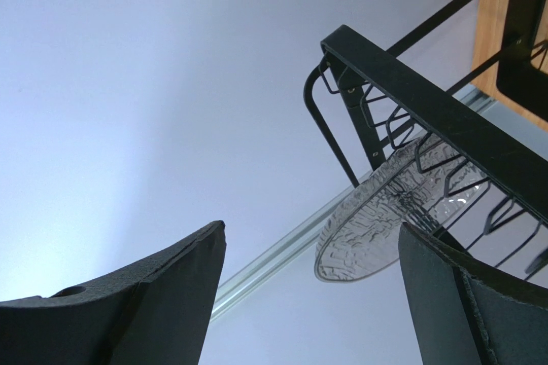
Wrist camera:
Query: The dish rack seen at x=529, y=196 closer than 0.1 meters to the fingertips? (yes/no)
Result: Yes.
